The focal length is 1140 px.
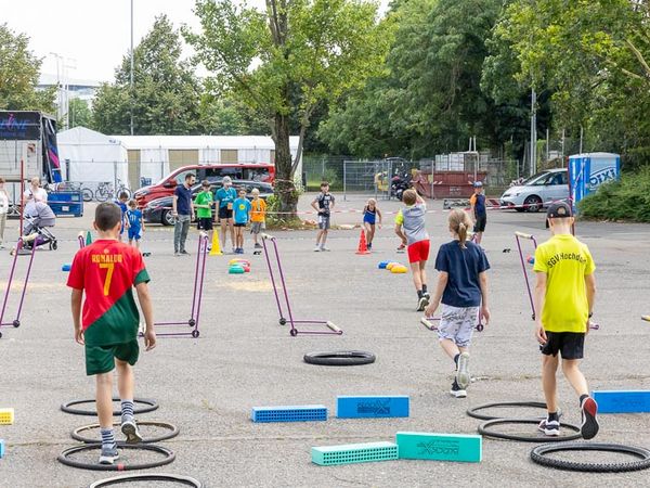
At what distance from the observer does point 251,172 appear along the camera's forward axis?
39969 mm

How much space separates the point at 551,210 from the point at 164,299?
9734 mm

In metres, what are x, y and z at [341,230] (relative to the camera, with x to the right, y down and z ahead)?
(0.52, -0.42, 35.66)

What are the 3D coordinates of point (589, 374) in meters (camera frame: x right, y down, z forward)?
(2.51, 1.24, 10.87)

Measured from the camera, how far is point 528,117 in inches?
2335

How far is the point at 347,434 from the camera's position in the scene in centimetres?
841

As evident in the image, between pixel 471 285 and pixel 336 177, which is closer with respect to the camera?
pixel 471 285

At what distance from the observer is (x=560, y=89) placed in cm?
3828

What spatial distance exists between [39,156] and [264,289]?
81.6 feet

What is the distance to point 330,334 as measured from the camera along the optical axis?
534 inches

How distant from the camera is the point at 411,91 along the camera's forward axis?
200ft

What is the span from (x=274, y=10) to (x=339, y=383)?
2705 centimetres

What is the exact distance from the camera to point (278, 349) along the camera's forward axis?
1245 cm

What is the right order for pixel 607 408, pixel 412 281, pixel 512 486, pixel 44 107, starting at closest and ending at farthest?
pixel 512 486 → pixel 607 408 → pixel 412 281 → pixel 44 107

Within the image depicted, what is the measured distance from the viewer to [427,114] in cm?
5959

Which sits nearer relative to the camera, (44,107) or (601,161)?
(601,161)

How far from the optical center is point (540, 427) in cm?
841

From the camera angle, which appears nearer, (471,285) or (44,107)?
(471,285)

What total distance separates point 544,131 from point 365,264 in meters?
40.0

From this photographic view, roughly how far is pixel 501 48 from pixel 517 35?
11377 millimetres

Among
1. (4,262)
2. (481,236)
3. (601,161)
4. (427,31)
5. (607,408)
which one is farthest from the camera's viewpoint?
(427,31)

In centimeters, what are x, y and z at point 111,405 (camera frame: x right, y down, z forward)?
(-141, 106, 755)

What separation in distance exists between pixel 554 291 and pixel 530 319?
22.4 feet
